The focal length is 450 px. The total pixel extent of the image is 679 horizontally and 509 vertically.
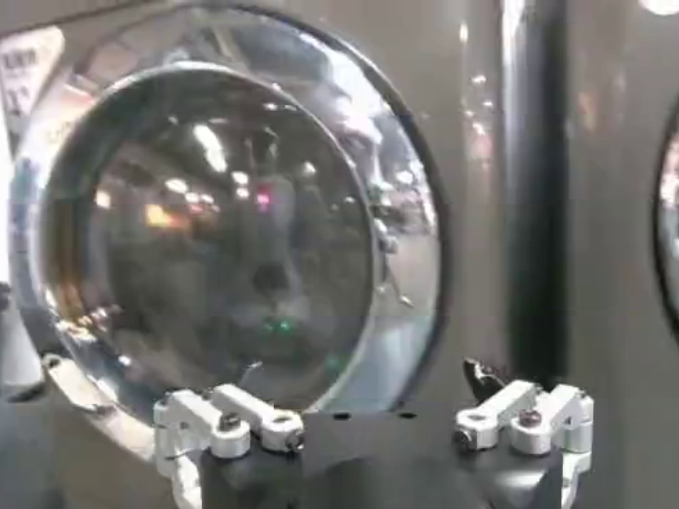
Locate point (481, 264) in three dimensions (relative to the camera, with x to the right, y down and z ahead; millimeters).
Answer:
(144, 11, 456)

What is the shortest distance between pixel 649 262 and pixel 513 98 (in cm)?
19.8

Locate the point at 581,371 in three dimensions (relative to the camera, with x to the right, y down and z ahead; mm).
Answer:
(240, 116, 441)

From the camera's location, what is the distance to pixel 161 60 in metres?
0.532

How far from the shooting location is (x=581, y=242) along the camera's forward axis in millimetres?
435

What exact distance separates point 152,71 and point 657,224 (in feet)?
1.846

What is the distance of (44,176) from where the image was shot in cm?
60.2

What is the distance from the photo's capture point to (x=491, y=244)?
450 mm

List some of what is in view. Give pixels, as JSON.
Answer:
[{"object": "door", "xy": [230, 235]}]

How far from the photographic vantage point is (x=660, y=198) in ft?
1.320

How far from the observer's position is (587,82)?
0.411 m

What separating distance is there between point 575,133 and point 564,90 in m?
0.041

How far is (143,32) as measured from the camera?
0.536 metres

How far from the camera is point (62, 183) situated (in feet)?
1.991

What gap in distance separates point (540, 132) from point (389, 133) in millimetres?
146
